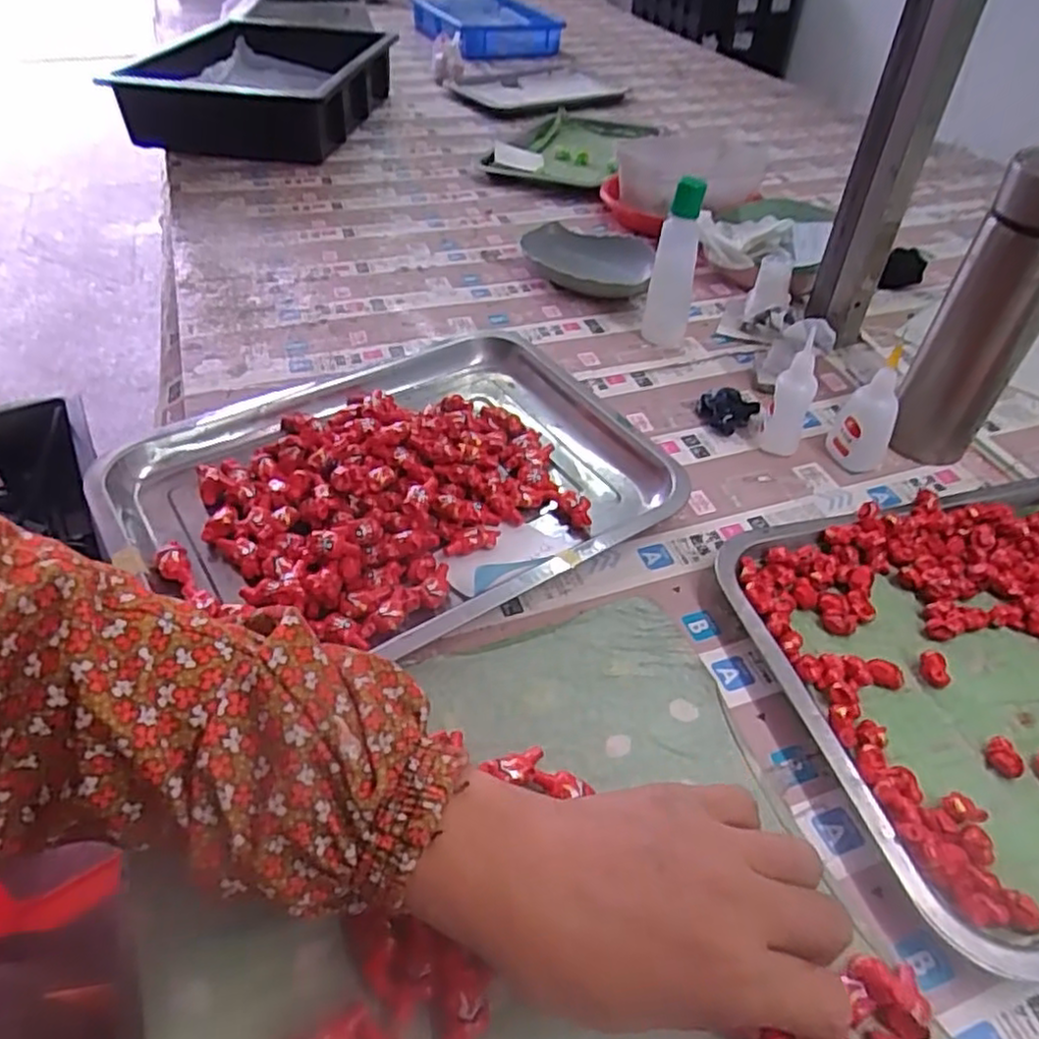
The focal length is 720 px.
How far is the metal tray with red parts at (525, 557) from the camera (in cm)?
49.9
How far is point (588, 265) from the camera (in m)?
0.745
